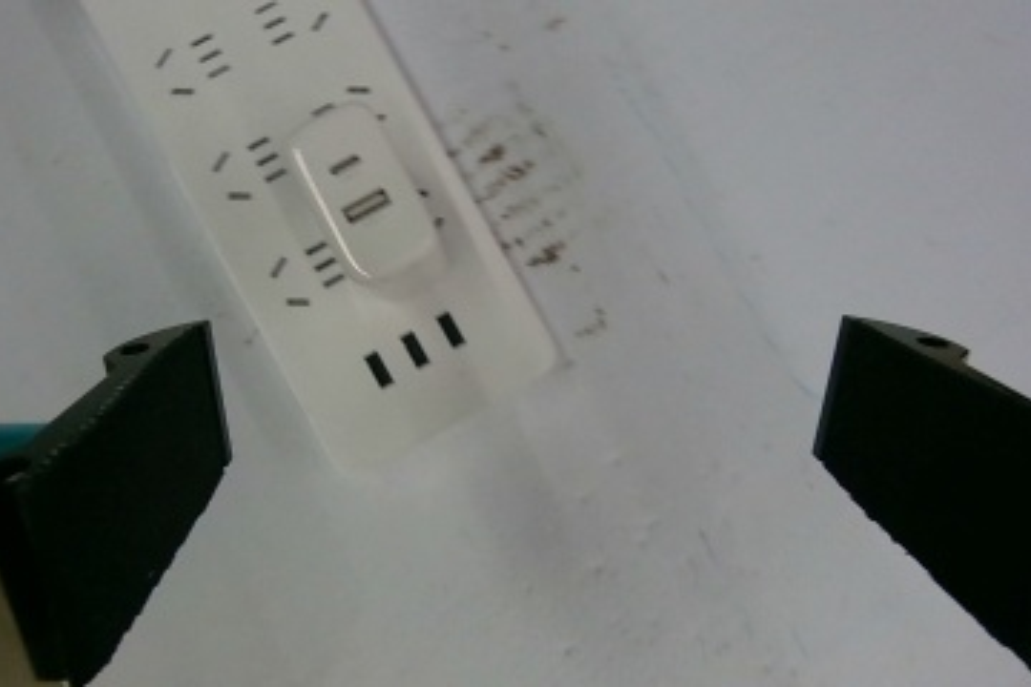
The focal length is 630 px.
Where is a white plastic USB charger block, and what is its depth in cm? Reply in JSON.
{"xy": [339, 213], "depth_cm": 20.9}
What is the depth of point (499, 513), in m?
0.24
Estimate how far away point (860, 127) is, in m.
0.25
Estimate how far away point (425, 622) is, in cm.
23.5
